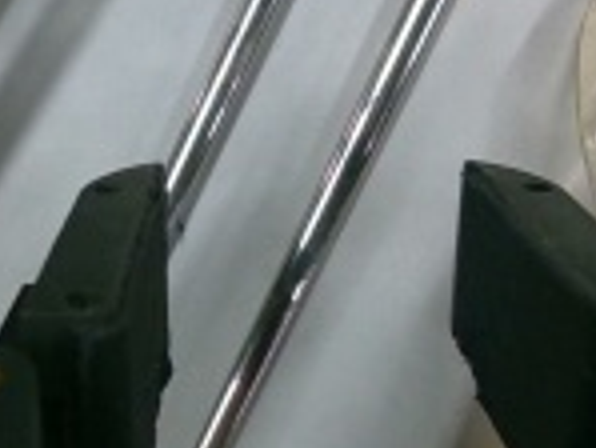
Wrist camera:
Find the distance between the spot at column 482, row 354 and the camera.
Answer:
98 mm, roughly.
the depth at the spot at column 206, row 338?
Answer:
The depth is 135 mm.
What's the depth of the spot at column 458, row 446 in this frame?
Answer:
Close to 136 mm.
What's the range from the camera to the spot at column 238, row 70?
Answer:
133 mm or so.
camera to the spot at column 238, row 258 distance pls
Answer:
I'd estimate 134 mm.
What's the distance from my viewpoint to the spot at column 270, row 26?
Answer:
Somewhere near 133 mm.
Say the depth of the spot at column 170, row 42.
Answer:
133 mm.
